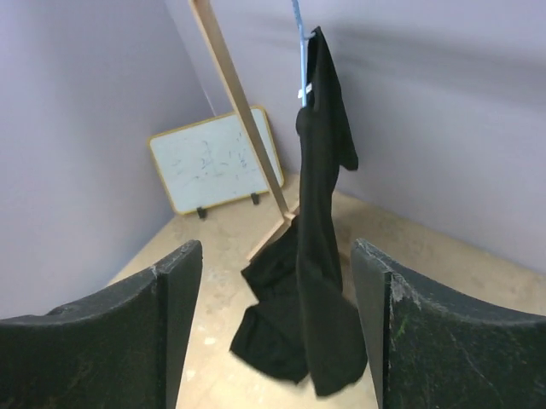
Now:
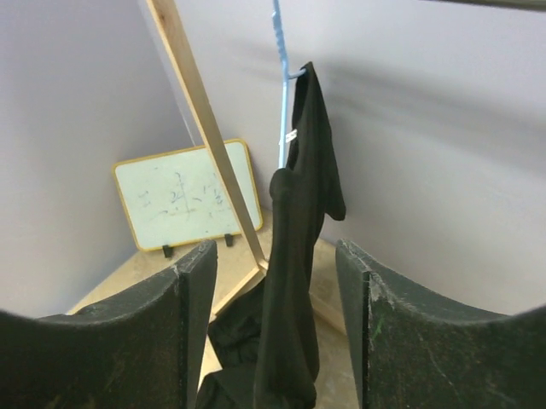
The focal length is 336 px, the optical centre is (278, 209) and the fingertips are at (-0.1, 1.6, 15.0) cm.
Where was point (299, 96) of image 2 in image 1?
[310, 56]
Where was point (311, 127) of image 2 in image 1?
[323, 84]
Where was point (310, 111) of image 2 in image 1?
[321, 69]
